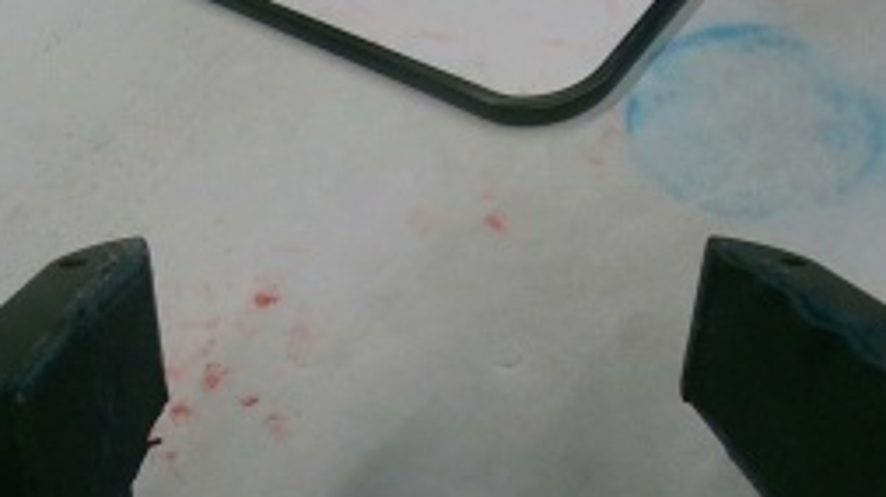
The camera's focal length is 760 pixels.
The width across the faint blue scribbled circle at (x=754, y=131) works out to 45 mm.
